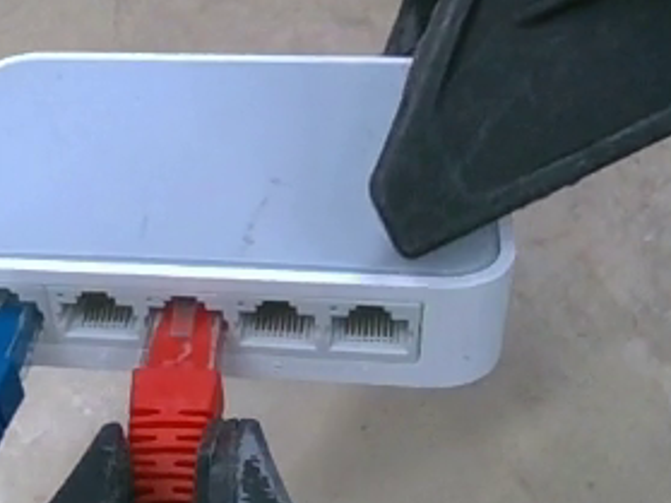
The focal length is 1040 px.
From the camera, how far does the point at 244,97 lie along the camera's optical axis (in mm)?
196

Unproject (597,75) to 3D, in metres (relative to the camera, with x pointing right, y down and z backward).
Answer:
(0.037, -0.025, -0.150)

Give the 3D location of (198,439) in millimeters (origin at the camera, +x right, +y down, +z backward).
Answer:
(-19, 26, -142)

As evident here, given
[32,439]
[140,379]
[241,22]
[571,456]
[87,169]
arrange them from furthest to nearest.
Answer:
[241,22] → [571,456] → [32,439] → [87,169] → [140,379]

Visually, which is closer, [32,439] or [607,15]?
[607,15]

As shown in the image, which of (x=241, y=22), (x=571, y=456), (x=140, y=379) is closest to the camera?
(x=140, y=379)

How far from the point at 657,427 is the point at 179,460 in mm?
200

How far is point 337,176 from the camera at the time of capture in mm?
175

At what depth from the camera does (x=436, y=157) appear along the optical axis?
0.150 meters

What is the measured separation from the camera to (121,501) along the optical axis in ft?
0.374

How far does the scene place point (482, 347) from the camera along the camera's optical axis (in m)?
0.163

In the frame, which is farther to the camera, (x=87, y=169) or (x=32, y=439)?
(x=32, y=439)

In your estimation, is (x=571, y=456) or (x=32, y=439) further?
(x=571, y=456)

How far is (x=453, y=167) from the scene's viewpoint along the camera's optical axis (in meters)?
0.150

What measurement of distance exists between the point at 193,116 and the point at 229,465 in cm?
8.3

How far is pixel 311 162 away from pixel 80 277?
0.147 feet

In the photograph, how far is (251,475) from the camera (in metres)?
0.124

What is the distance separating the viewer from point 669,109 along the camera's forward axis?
0.490 ft

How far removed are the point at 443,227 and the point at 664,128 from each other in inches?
1.32

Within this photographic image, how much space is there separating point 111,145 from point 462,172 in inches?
2.67

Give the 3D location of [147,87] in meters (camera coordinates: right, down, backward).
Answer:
(-0.037, -0.032, -0.200)

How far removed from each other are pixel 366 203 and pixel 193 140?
3.7 cm

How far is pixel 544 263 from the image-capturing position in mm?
328
